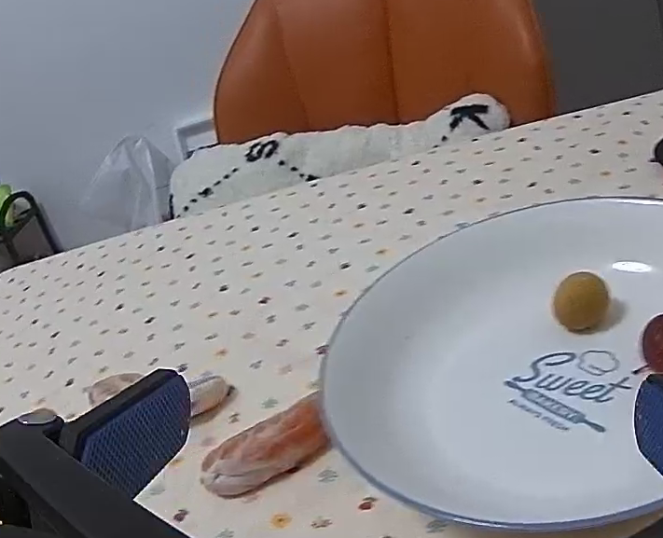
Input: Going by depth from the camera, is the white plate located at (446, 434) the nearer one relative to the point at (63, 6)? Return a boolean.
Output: True
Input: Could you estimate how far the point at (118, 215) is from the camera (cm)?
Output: 170.5 centimetres.
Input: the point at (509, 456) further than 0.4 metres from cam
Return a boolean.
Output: False
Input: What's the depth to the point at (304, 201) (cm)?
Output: 57.2 centimetres.
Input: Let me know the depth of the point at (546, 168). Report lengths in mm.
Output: 488 millimetres.
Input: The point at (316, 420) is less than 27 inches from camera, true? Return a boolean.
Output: True
